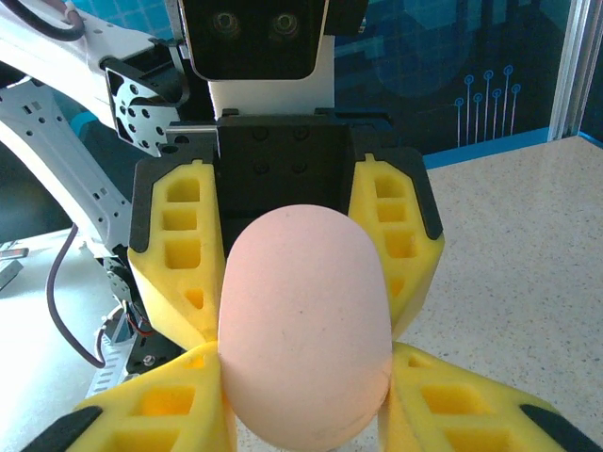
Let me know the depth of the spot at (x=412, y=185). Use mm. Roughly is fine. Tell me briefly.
Close to 128 mm.
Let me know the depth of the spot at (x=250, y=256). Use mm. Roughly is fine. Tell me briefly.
Close to 93 mm.
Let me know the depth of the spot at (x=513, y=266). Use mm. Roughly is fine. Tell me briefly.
Close to 483 mm.
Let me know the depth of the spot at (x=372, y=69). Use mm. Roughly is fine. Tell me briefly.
Close to 679 mm.
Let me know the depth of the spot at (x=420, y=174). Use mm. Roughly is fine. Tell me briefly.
Close to 131 mm.
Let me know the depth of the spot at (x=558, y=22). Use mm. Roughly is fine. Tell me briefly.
Close to 654 mm.
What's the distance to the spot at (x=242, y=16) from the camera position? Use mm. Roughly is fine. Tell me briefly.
Roughly 107 mm from the viewpoint.
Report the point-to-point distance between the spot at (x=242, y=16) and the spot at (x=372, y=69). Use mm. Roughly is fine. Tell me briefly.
635 mm
